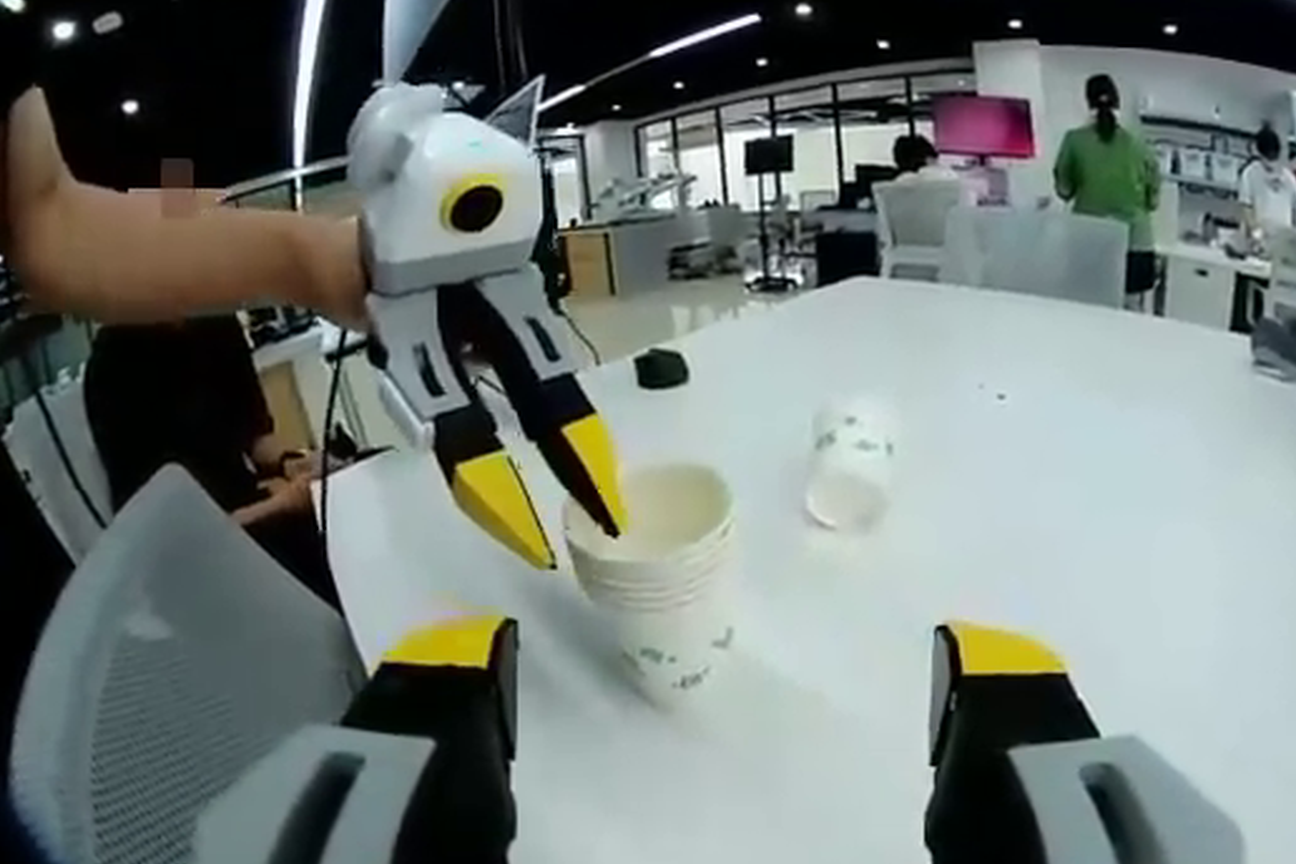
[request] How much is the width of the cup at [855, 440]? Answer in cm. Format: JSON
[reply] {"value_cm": 5.6}
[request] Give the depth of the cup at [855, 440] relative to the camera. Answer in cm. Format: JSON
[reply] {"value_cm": 35.7}
